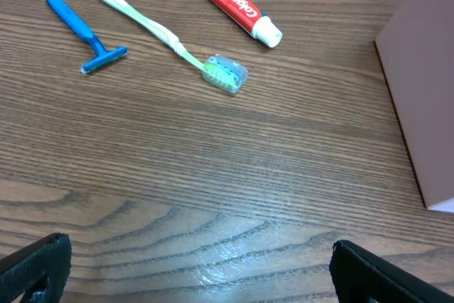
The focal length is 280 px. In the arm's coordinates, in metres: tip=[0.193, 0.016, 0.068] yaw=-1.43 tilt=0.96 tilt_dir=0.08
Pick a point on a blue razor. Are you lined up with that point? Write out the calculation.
Blue razor: at (106, 56)
Going straight down, the gripper lands at: (184, 273)
Offset right in the image ≈ -0.072 m
Offset up in the image ≈ 0.164 m
Image right, in the arm's axes = (cos(yaw), sin(yaw)) = (cos(-1.43), sin(-1.43)) = (0.140, -0.990)
Image up, in the arm's axes = (-sin(yaw), cos(yaw)) = (0.990, 0.140)
Move = offset right × image right + offset up × image up = -0.072 × (0.140, -0.990) + 0.164 × (0.990, 0.140) = (0.152, 0.094) m
New position = tip + move = (0.193, 0.016) + (0.152, 0.094) = (0.345, 0.110) m
Length of the move = √(0.152² + 0.094²) = 0.179 m
Lined up (within 0.02 m)? 0.179 ≥ 0.02, so no
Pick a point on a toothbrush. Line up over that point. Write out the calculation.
Toothbrush: at (224, 72)
Going straight down, the gripper lands at: (184, 273)
Offset right in the image ≈ 0.028 m
Offset up in the image ≈ 0.153 m
Image right, in the arm's axes = (cos(yaw), sin(yaw)) = (cos(-1.43), sin(-1.43)) = (0.140, -0.990)
Image up, in the arm's axes = (-sin(yaw), cos(yaw)) = (0.990, 0.140)
Move = offset right × image right + offset up × image up = 0.028 × (0.140, -0.990) + 0.153 × (0.990, 0.140) = (0.155, -0.006) m
New position = tip + move = (0.193, 0.016) + (0.155, -0.006) = (0.348, 0.010) m
Length of the move = √(0.155² + (-0.006)²) = 0.155 m
Lined up before moving (within 0.02 m)? 0.155 ≥ 0.02, so no
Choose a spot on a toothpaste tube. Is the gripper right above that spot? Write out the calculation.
Toothpaste tube: at (267, 35)
Going straight down, the gripper lands at: (184, 273)
Offset right in the image ≈ 0.070 m
Offset up in the image ≈ 0.203 m
Image right, in the arm's axes = (cos(yaw), sin(yaw)) = (cos(-1.43), sin(-1.43)) = (0.140, -0.990)
Image up, in the arm's axes = (-sin(yaw), cos(yaw)) = (0.990, 0.140)
Move = offset right × image right + offset up × image up = 0.070 × (0.140, -0.990) + 0.203 × (0.990, 0.140) = (0.211, -0.041) m
New position = tip + move = (0.193, 0.016) + (0.211, -0.041) = (0.404, -0.025) m
Length of the move = √(0.211² + (-0.041)²) = 0.215 m
Lined up (within 0.02 m)? 0.215 ≥ 0.02, so no
